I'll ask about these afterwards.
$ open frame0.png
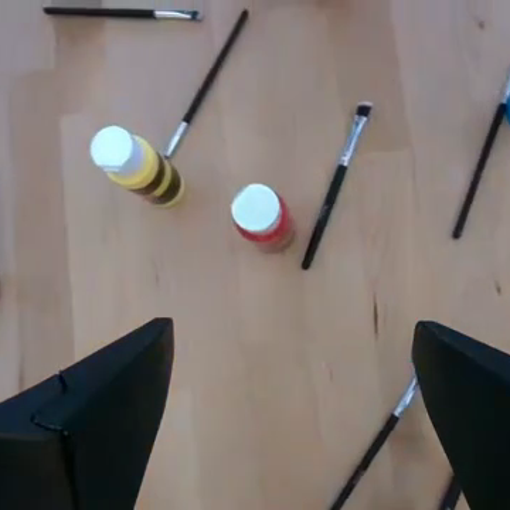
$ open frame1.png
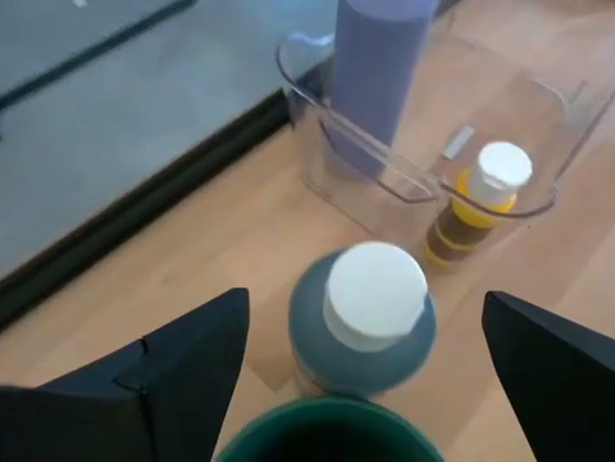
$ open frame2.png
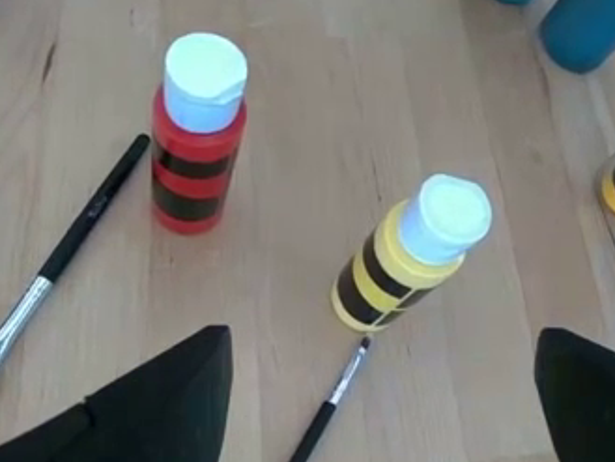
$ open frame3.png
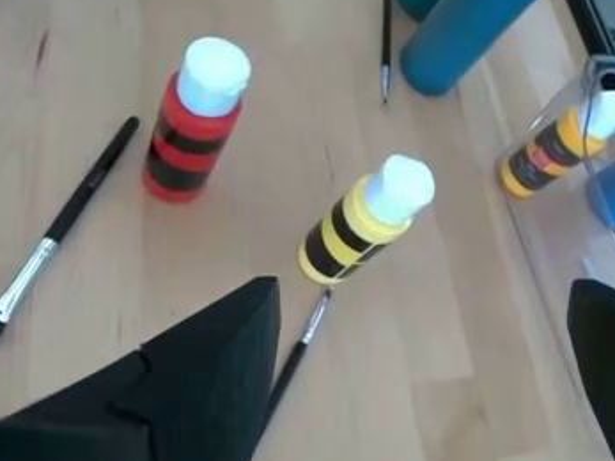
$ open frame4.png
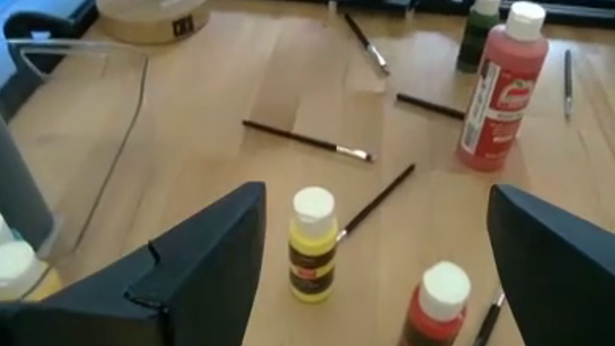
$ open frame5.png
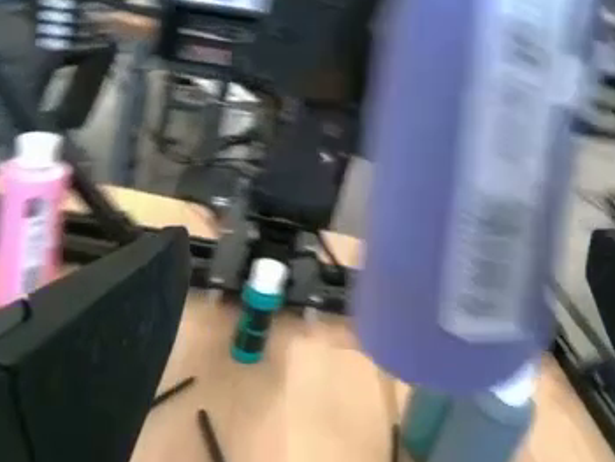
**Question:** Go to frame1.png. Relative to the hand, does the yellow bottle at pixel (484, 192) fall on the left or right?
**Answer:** For the yellow bottle at pixel (484, 192), it's right.

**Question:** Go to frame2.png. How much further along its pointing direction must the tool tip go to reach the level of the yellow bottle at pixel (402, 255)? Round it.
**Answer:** It's 11 centimetres.

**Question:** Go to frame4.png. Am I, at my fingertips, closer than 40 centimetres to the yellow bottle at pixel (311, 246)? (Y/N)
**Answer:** Y.

